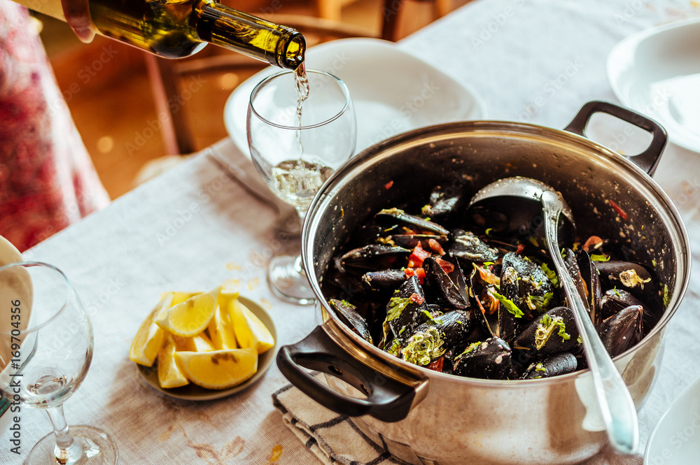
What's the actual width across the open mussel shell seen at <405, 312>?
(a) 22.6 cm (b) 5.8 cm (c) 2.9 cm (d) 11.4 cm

(c) 2.9 cm

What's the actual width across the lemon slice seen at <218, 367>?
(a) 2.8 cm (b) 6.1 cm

(a) 2.8 cm

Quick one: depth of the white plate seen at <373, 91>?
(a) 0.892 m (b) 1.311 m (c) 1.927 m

(a) 0.892 m

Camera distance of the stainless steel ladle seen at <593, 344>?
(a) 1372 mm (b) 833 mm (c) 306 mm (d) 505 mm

(d) 505 mm

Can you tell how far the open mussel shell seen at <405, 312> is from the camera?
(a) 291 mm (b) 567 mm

(b) 567 mm

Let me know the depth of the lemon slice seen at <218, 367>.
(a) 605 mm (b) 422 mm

(a) 605 mm

